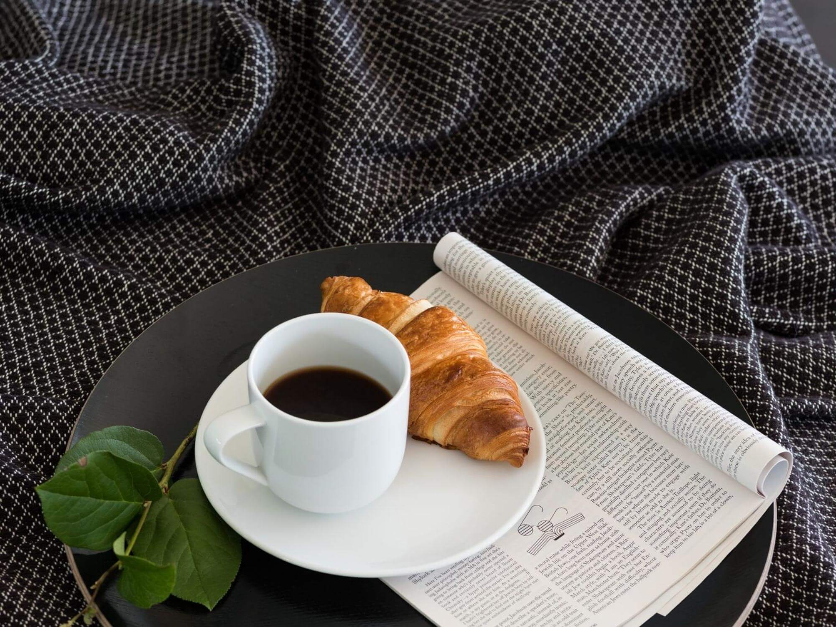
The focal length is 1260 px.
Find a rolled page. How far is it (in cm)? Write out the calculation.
Location: (621, 368)
Opposite edges: (438, 243), (784, 481)
Size in the image = sqrt((784 - 438)**2 + (481 - 243)**2) = 420 px
True size ~ 23.1 cm
Distance from the camera = focal length * true size / size in the image = 1260 * 23.1 / 420 = 69.3 cm
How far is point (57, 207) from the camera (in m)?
0.858
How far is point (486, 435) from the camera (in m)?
0.638
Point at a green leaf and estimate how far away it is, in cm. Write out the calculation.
Location: (191, 542)
Opposite edges: (168, 492), (220, 599)
Size in the image = sqrt((220 - 168)**2 + (599 - 492)**2) = 119 px
True size ~ 5.8 cm
Distance from the camera = focal length * true size / size in the image = 1260 * 5.8 / 119 = 61.4 cm
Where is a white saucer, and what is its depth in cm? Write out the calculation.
Location: (388, 525)
Opposite edges: (207, 495), (523, 510)
Size in the image = sqrt((523 - 207)**2 + (510 - 495)**2) = 316 px
True size ~ 15.7 cm
Distance from the camera = focal length * true size / size in the image = 1260 * 15.7 / 316 = 62.6 cm
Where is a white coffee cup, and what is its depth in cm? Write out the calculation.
Location: (315, 444)
Opposite edges: (291, 504), (353, 317)
Size in the image = sqrt((353 - 291)**2 + (504 - 317)**2) = 197 px
True size ~ 9.4 cm
Distance from the camera = focal length * true size / size in the image = 1260 * 9.4 / 197 = 60.1 cm
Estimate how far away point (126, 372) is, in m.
0.711
